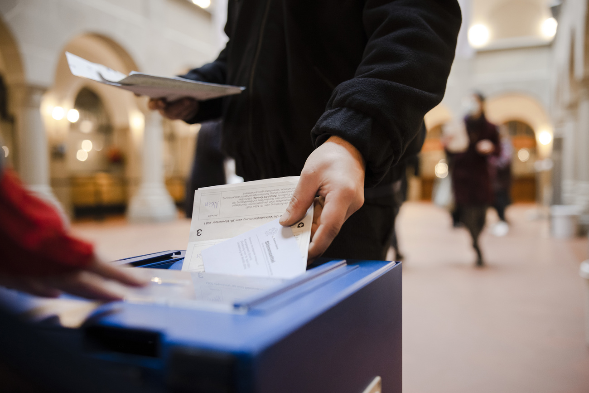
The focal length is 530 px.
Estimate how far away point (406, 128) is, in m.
0.776
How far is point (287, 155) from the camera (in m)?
1.019
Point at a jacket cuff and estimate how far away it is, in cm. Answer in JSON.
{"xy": [358, 138], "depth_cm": 73.5}
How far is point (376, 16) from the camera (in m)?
0.866
